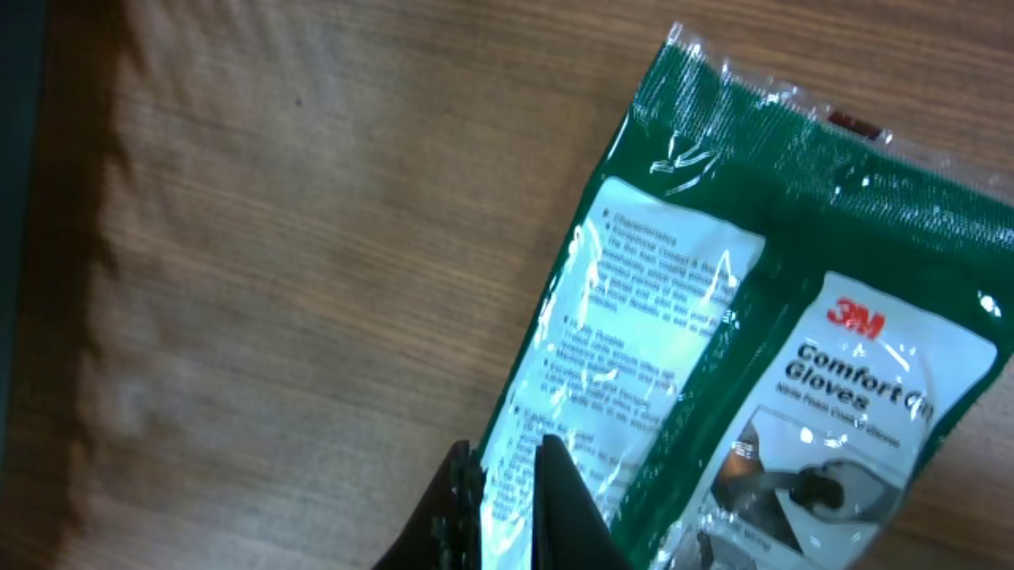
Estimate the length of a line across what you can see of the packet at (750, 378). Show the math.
Real size: about 13.4 cm
Opposite edges: (549, 280), (924, 464)
Size in pixels = sqrt((924 - 549)^2 + (464 - 280)^2) = 418 px
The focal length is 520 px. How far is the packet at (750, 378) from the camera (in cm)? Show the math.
Distance = focal length * real size / size in pixels = 520 * 13.4 / 418 = 16.7 cm
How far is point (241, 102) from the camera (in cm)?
17.5
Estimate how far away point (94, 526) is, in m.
0.21
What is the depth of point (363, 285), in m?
0.18
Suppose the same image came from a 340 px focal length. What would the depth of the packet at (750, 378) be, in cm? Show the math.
Distance = focal length * real size / size in pixels = 340 * 13.4 / 418 = 10.9 cm
